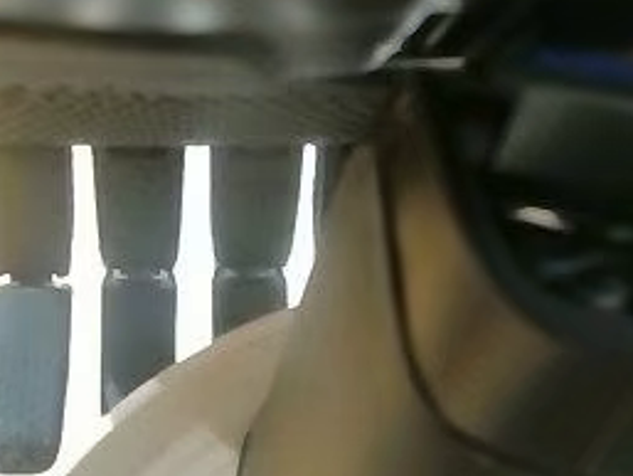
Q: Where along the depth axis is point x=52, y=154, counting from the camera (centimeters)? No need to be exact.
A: ~11 cm
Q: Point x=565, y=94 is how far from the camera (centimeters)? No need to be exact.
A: ~5 cm
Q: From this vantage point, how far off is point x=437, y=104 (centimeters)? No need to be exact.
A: ~6 cm
